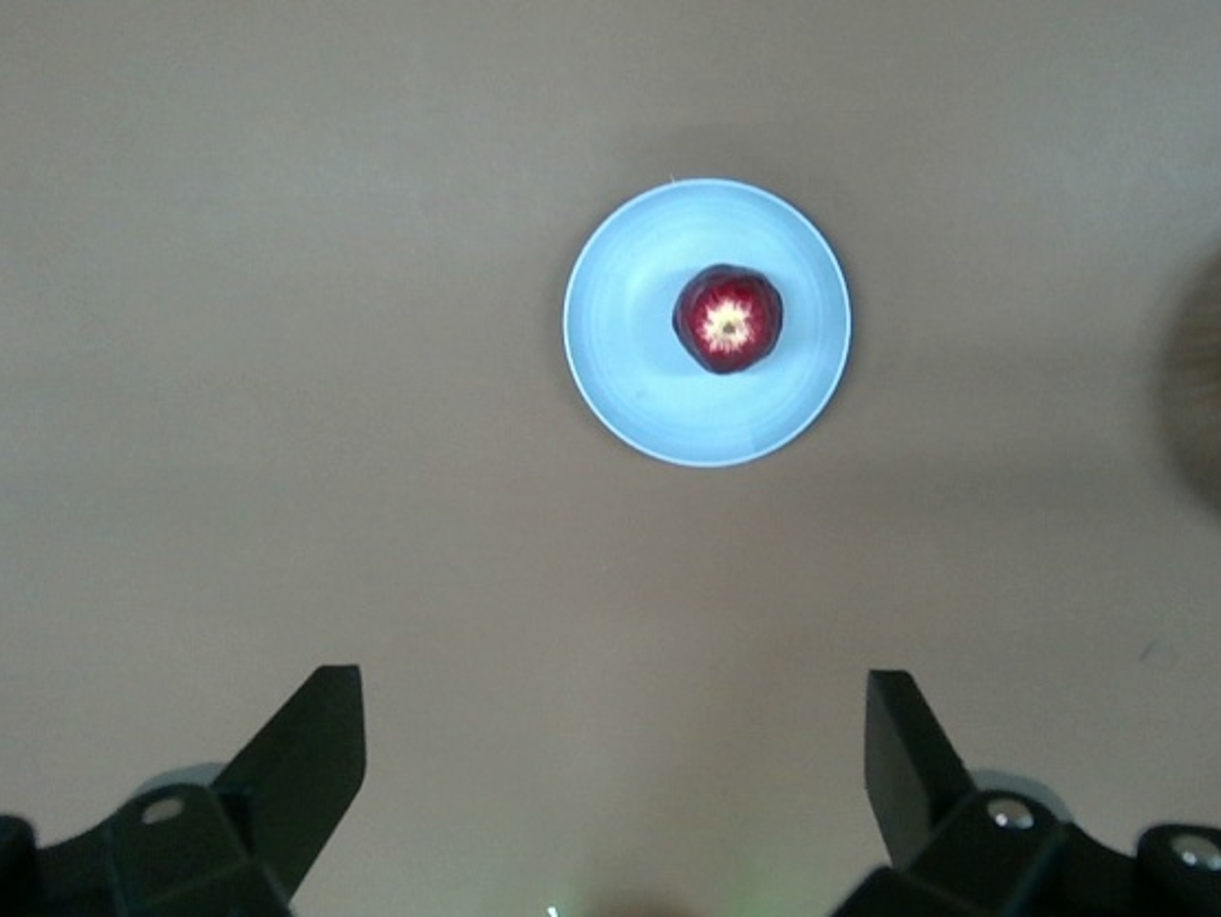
Input: camera to the blue plate @ (684, 415) distance pls
Output: 24.4 inches
Input: Judging by the image, how wide do you think the blue plate @ (684, 415) is?
Output: 7.8 inches
Input: Work out how far the apple @ (728, 320) is from the camera's viewpoint.
Output: 20.9 inches
